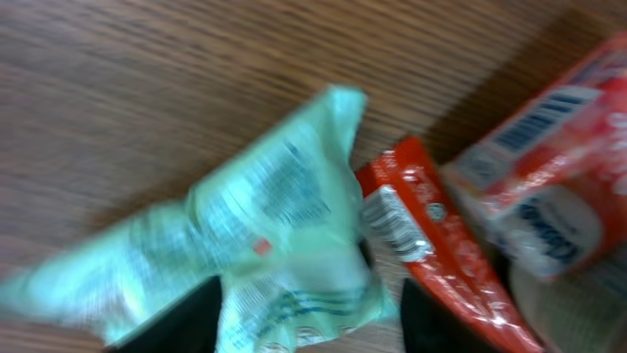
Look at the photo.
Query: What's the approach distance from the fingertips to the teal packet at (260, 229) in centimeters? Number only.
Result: 2.0
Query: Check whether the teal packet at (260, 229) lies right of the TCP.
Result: no
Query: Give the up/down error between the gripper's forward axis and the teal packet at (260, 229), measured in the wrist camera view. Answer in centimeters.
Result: up 0.8
